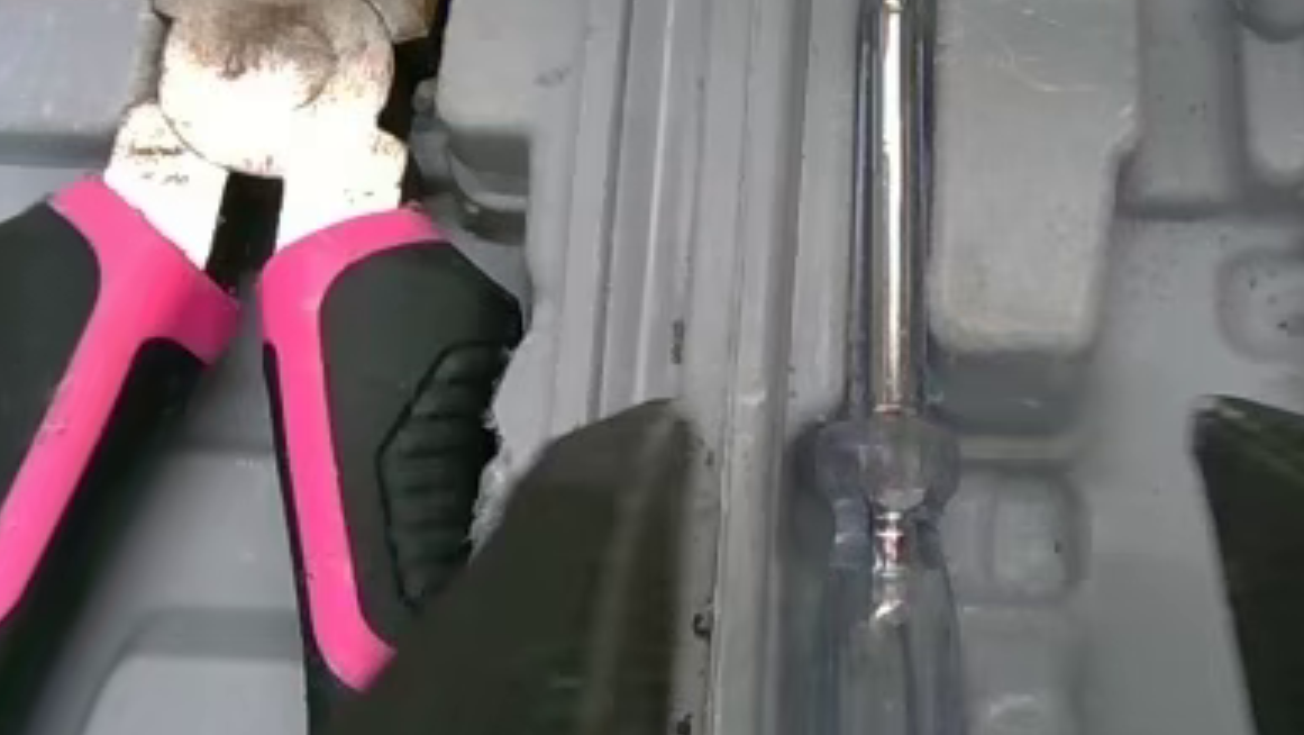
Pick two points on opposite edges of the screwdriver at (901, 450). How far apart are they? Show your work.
Actual span ~ 1.2 cm
Endpoints: (820, 449), (955, 451)
Span in the image = sqrt((955 - 820)**2 + (451 - 449)**2) = 135 px
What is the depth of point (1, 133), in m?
0.123
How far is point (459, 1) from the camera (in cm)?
12.2
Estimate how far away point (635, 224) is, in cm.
11.5
